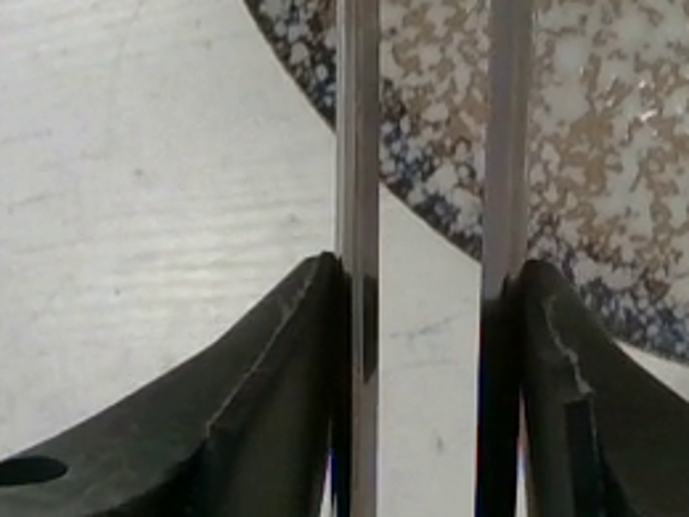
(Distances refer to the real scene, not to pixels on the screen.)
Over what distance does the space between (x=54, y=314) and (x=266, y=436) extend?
0.227 meters

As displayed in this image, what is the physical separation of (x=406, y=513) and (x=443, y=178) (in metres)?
0.110

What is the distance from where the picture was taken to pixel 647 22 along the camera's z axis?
202 millimetres

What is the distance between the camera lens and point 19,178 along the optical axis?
293mm

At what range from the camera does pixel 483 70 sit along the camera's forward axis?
0.218m

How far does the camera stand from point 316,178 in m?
0.257

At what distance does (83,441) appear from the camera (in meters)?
0.087

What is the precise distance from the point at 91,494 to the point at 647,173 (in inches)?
6.68

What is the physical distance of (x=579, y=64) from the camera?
211 millimetres

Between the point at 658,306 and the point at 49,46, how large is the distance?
0.164 meters

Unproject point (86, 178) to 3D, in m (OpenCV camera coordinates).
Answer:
(-0.068, -0.022, 0.285)

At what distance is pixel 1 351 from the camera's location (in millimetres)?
324

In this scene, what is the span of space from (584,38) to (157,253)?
0.435 ft

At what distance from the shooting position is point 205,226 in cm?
27.6

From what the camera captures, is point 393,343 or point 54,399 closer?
point 393,343

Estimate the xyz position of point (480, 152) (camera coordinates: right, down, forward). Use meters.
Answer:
(0.030, -0.023, 0.222)

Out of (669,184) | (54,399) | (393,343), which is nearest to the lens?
(669,184)

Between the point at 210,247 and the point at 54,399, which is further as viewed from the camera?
the point at 54,399

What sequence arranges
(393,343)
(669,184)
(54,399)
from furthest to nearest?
(54,399) > (393,343) > (669,184)

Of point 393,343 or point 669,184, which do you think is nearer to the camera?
point 669,184

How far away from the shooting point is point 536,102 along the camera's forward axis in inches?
8.60

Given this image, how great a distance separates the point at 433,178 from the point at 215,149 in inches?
2.60

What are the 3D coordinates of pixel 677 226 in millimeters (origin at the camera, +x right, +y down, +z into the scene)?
(71, -7, 215)
